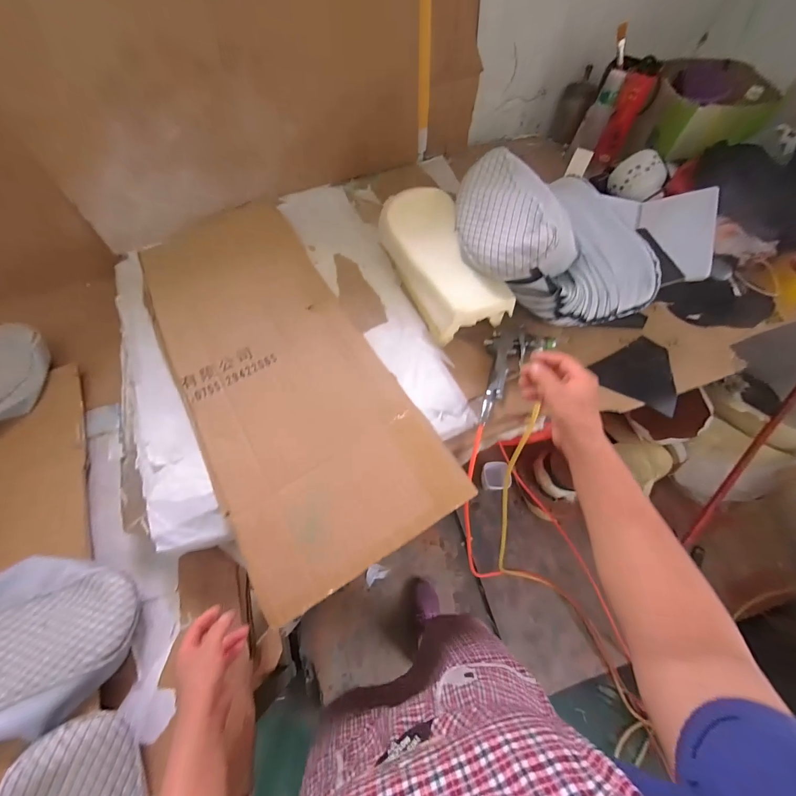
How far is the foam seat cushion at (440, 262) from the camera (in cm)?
69.5
